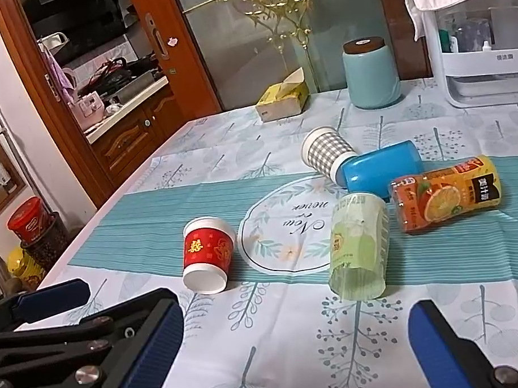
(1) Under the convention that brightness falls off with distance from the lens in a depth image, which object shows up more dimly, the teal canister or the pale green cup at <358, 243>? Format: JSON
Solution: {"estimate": "the teal canister"}
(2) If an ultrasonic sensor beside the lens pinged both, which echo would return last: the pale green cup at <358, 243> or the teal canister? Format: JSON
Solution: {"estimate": "the teal canister"}
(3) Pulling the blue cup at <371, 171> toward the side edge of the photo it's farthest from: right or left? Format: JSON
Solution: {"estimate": "left"}
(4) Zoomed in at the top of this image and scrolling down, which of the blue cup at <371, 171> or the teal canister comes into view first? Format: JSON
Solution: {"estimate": "the teal canister"}
